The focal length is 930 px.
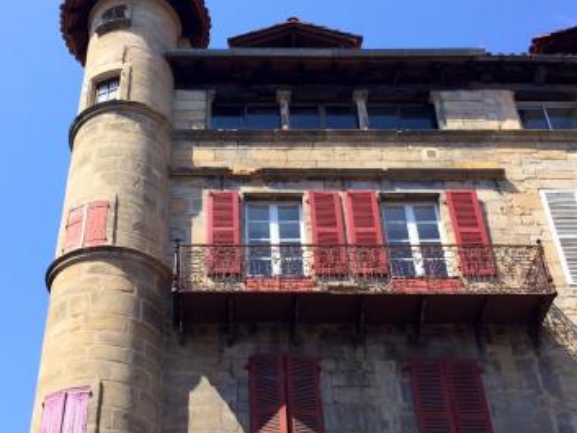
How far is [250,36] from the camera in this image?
19.4 m

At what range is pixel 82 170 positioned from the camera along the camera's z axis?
15.5 m

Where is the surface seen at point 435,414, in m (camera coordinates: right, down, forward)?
(2.02, 2.72, 12.94)

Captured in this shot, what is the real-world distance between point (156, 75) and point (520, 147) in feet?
22.1

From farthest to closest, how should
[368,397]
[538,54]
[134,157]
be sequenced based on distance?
[538,54]
[134,157]
[368,397]

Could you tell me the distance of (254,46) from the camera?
19.5m

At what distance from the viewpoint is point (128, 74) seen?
17100 mm

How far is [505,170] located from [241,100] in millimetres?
5100

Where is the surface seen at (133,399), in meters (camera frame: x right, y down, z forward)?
(-2.08, 2.46, 12.34)

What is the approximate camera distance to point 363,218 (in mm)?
15222

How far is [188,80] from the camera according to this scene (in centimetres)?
1817

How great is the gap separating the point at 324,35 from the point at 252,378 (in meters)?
8.95

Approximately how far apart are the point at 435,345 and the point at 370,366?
1.06m

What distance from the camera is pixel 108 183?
1495 centimetres

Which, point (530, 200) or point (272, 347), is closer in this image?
point (272, 347)

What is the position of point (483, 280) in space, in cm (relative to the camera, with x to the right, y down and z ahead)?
(294, 97, 1443)

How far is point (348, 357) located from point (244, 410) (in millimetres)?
1760

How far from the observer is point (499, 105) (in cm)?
1805

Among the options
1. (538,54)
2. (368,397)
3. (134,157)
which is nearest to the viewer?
(368,397)

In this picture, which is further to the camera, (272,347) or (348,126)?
(348,126)

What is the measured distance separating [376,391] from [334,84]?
7119 millimetres

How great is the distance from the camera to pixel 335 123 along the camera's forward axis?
1779 cm
